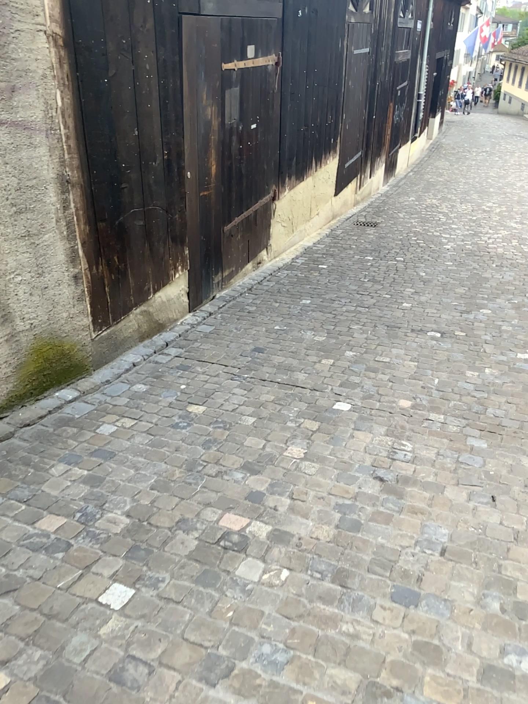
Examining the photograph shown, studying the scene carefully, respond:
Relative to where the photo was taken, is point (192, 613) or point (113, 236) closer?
point (192, 613)

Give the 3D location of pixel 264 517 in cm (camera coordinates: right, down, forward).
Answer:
(0, 69, 235)

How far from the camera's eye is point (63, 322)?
3.22m

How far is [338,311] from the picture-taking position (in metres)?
4.94

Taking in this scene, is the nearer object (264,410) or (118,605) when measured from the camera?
(118,605)

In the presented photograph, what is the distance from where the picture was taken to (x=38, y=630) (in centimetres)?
178

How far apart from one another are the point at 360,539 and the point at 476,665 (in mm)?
610

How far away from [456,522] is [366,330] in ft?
7.72

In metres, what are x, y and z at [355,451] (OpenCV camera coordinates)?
(0.45, 0.52, 2.86)

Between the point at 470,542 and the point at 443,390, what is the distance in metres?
1.45

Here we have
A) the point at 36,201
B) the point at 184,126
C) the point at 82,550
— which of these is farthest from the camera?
the point at 184,126

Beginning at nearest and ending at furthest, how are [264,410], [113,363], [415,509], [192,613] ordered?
[192,613]
[415,509]
[264,410]
[113,363]

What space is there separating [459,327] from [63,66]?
3326mm

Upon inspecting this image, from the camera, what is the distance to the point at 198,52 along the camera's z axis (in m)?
4.02

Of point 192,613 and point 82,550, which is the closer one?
point 192,613

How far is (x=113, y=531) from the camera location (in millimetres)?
2230

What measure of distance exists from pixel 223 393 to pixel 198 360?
538 mm

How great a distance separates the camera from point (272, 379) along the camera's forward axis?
365 centimetres

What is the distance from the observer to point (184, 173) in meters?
4.29

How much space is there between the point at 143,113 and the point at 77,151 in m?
0.72

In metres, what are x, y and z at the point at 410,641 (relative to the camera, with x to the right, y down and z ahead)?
(0.45, 0.90, 1.79)

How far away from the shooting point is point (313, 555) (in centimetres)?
214

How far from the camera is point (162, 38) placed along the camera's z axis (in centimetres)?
371
